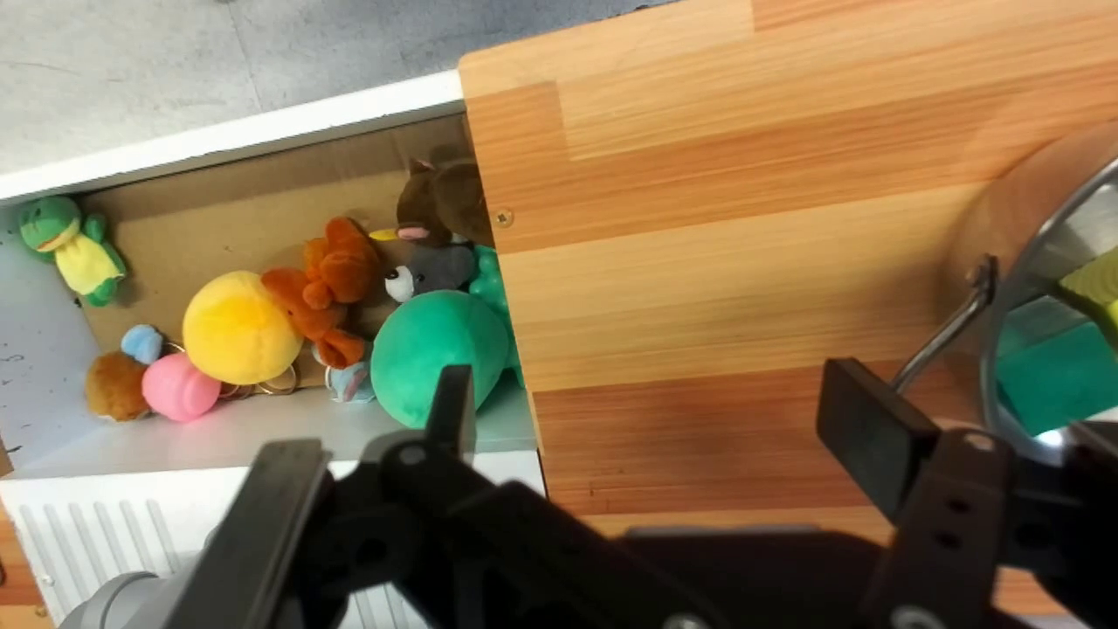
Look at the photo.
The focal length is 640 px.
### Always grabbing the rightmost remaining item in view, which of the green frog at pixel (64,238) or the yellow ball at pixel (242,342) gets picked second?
the green frog

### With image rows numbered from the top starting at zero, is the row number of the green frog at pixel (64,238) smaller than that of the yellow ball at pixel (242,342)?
yes

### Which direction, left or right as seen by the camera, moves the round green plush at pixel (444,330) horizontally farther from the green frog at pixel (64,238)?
right

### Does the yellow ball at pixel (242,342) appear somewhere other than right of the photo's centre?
yes

